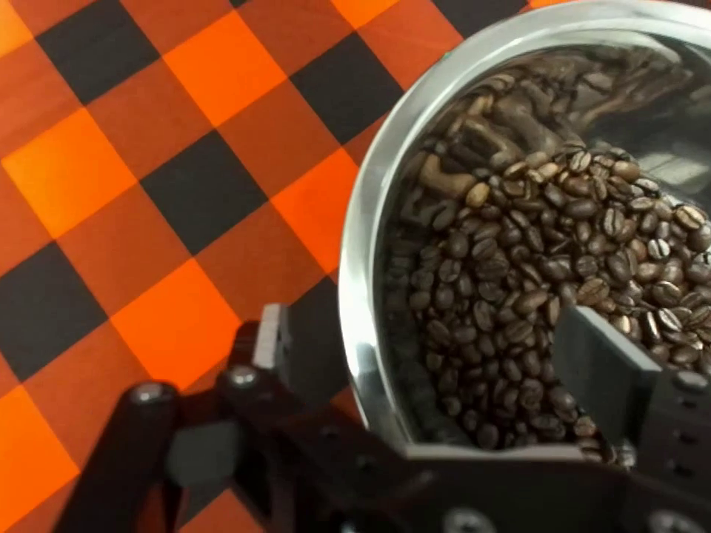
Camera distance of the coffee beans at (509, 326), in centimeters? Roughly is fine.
~21 cm
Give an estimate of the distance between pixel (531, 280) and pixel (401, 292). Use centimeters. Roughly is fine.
~5 cm
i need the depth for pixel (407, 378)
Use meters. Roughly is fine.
~0.21 m
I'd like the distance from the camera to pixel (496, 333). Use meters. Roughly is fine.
~0.21 m
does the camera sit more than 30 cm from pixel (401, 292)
No
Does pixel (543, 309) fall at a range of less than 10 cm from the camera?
No
